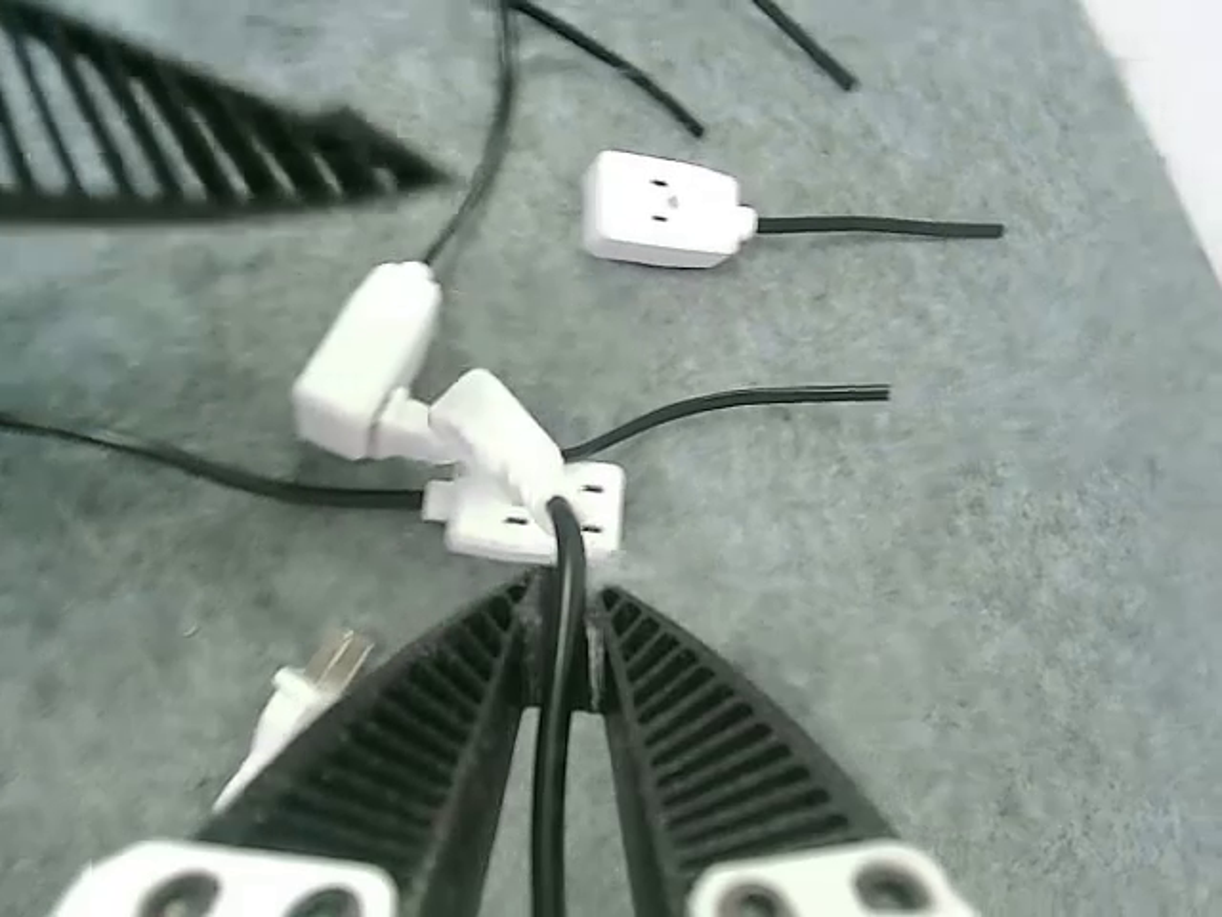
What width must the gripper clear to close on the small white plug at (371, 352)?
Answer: 24 mm
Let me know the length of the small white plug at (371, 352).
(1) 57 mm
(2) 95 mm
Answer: (1) 57 mm
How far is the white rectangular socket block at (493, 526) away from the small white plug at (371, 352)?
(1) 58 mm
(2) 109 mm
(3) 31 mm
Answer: (1) 58 mm
